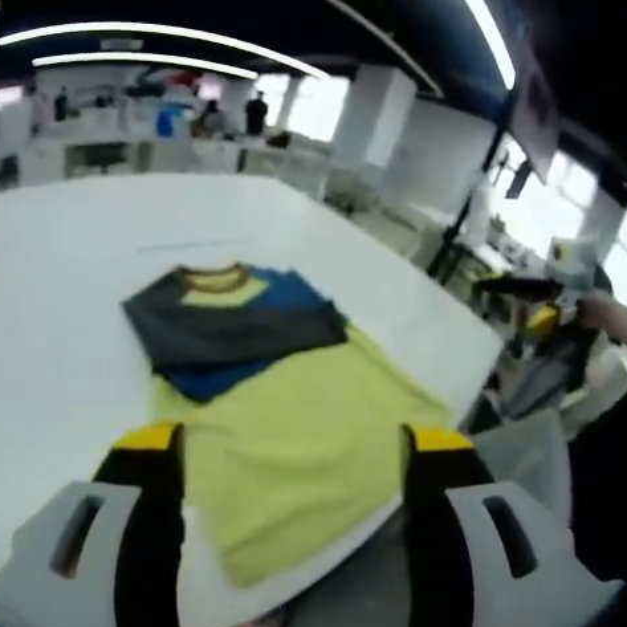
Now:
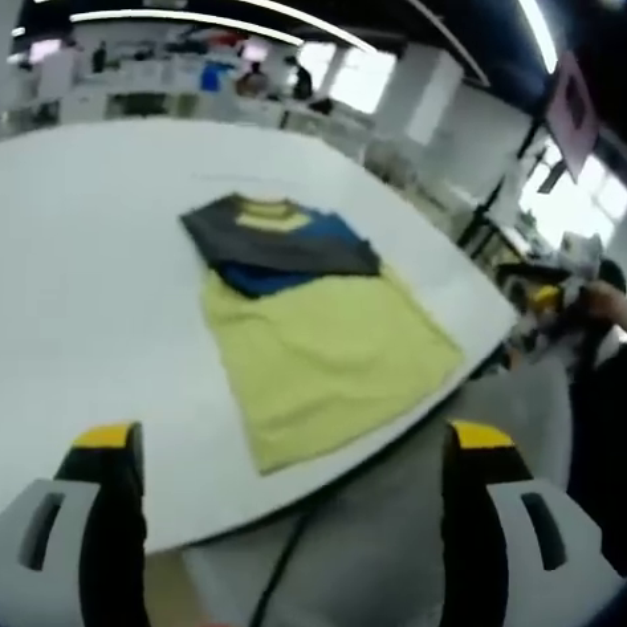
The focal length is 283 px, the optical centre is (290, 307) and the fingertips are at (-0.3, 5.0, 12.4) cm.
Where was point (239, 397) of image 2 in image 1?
[202, 524]
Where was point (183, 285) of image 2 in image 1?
[129, 390]
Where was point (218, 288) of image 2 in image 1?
[165, 394]
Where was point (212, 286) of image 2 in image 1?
[159, 392]
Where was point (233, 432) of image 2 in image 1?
[203, 556]
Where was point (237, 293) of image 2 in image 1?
[186, 399]
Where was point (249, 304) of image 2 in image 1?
[200, 410]
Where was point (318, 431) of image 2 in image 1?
[293, 543]
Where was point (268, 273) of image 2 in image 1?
[219, 368]
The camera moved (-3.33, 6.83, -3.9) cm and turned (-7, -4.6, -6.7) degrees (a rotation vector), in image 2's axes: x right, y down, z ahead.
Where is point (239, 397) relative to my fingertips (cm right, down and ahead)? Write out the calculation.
In image 1: (202, 524)
Lens distortion: too large to triangulate
Depth by eye ≈ 24.8 cm
Right of the camera ≈ -4.7 cm
Down from the camera ≈ 8.2 cm
Offset = (right, down, depth) − fingertips = (-4.7, 8.2, 24.8) − (-0.3, 5.0, 12.4) = (-4.4, 3.2, 12.4) cm
Would closing now pinch that exact spot? no
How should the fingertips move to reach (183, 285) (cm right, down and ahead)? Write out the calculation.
In image 1: (129, 390)
Lens distortion: too large to triangulate
Depth by eye ≈ 32.2 cm
Right of the camera ≈ -12.9 cm
Down from the camera ≈ -2.6 cm
Offset = (right, down, depth) − fingertips = (-12.9, -2.6, 32.2) − (-0.3, 5.0, 12.4) = (-12.6, -7.6, 19.8) cm
Would closing now pinch that exact spot? no
